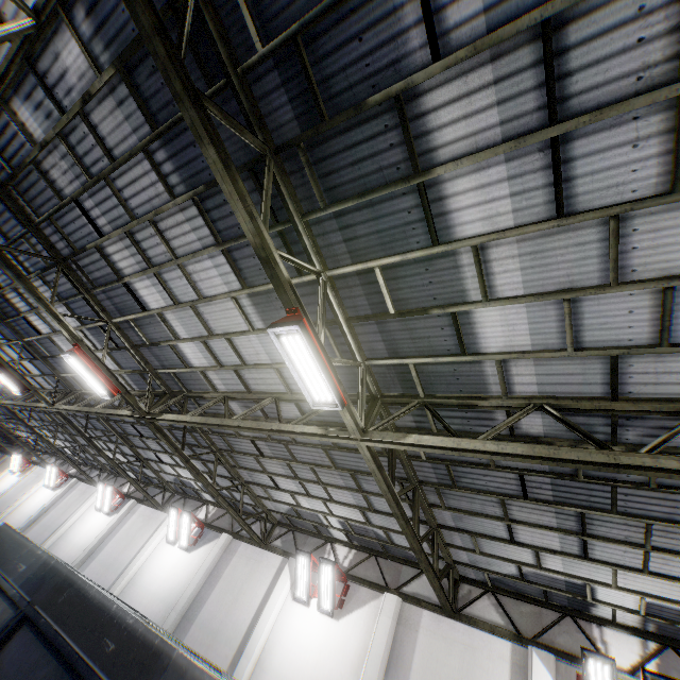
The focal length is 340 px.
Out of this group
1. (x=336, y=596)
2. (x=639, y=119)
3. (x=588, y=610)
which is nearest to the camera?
(x=639, y=119)

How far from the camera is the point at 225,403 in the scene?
9.09 meters

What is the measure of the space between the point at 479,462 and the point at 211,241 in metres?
6.88

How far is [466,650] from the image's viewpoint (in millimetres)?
9016

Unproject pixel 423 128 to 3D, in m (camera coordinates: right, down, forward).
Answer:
(0.96, -2.45, 3.92)

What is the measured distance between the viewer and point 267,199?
4625 millimetres

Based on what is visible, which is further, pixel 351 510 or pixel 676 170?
pixel 351 510

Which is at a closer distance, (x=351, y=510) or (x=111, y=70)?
(x=111, y=70)

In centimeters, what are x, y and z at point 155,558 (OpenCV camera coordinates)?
(-841, 996, 1551)

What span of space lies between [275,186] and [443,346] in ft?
11.8

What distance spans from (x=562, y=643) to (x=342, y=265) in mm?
10810

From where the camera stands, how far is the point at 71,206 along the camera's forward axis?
7512 millimetres

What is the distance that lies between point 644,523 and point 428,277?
6035 mm

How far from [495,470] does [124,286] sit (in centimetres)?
945

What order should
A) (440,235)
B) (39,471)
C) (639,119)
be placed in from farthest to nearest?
(39,471) > (440,235) > (639,119)

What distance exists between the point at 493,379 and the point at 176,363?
843 cm

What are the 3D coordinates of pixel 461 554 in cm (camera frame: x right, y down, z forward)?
(344, 606, 962)

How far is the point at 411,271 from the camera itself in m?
5.06

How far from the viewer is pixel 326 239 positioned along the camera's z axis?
210 inches

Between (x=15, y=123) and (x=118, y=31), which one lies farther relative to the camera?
(x=15, y=123)

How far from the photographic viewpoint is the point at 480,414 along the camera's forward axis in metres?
6.19

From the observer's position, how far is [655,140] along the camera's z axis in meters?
3.22

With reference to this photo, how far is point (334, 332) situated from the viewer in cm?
648
